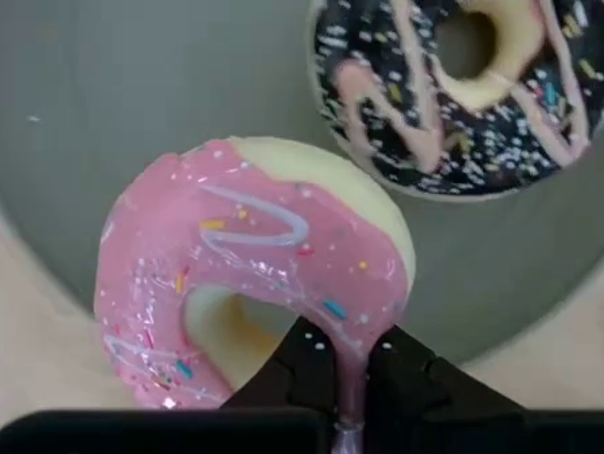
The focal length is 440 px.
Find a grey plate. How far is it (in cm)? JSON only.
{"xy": [101, 82], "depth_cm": 13.4}
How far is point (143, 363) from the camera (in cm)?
10.7
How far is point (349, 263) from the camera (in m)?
0.09
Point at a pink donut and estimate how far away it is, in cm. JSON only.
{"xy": [228, 228], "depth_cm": 8.9}
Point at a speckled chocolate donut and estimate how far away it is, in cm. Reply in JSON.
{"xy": [454, 139], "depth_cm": 11.2}
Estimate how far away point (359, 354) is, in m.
0.08
